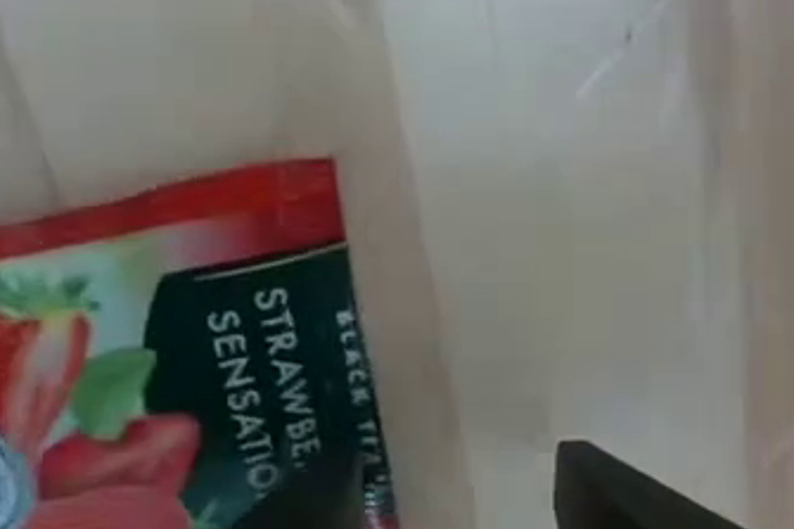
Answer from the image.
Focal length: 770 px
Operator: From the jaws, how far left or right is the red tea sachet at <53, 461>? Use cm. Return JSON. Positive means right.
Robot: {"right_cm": -5.6}
